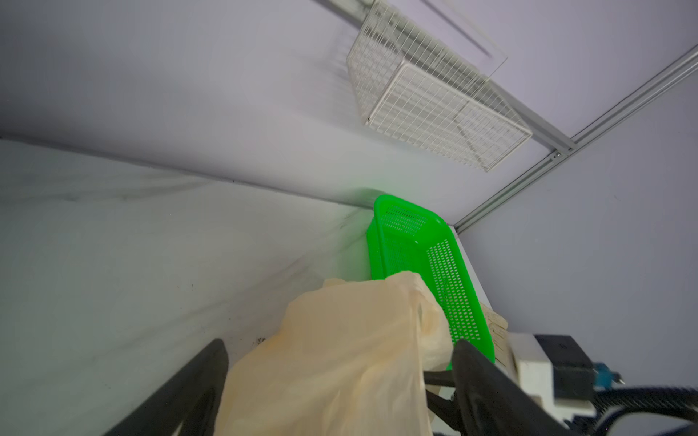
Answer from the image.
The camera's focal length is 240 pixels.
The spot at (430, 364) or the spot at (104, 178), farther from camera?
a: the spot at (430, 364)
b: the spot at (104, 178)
b
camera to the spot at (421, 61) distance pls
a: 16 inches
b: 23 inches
a
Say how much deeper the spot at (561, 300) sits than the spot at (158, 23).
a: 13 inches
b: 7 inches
a
